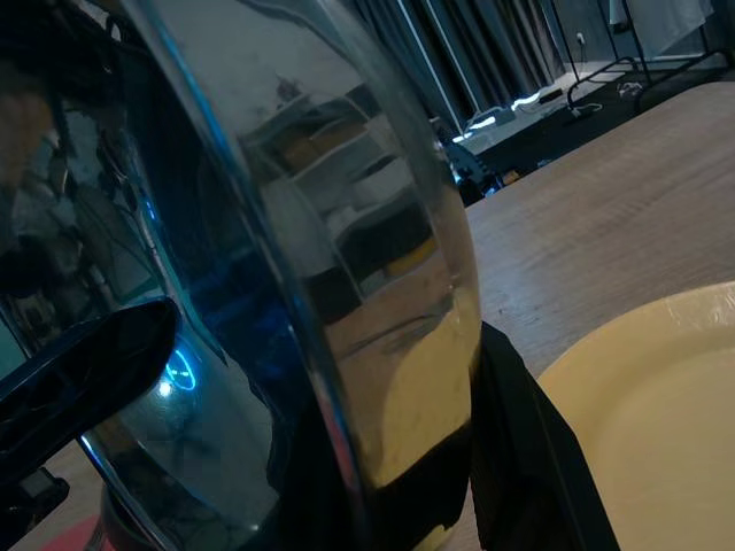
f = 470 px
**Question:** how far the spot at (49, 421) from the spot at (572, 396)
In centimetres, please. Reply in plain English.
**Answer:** roughly 22.6 centimetres

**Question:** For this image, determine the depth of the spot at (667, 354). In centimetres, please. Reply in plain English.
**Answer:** Depth: 23.7 centimetres.

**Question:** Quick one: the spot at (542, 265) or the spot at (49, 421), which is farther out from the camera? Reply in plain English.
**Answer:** The spot at (542, 265) is the more distant one.

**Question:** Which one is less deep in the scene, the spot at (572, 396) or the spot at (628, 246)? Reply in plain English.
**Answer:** The spot at (572, 396), by the look of it.

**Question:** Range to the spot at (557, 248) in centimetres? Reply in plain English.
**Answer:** About 40.7 centimetres from the camera.

